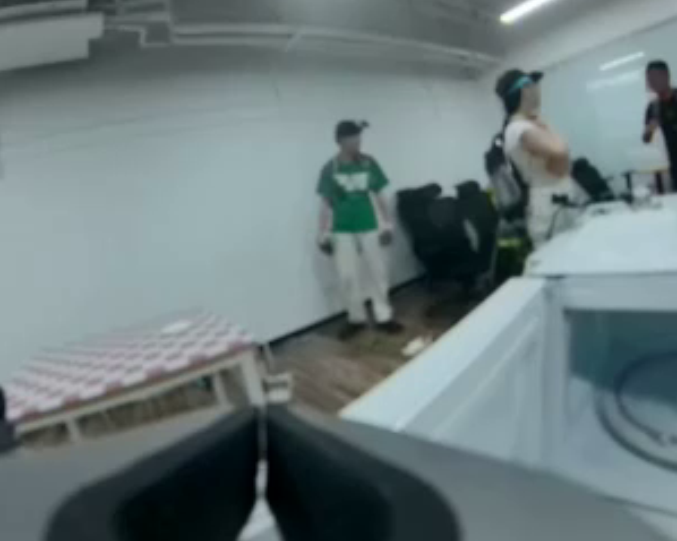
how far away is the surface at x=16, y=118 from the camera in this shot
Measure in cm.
About 180 centimetres from the camera.
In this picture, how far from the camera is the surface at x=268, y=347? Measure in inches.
Its depth is about 119 inches.
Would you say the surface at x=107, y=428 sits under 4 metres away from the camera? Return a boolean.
true
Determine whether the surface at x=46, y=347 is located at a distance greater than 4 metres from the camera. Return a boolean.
false
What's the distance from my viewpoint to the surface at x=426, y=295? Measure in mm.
Roughly 3591 millimetres.
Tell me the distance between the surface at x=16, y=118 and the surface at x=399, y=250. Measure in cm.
Approximately 395 centimetres.
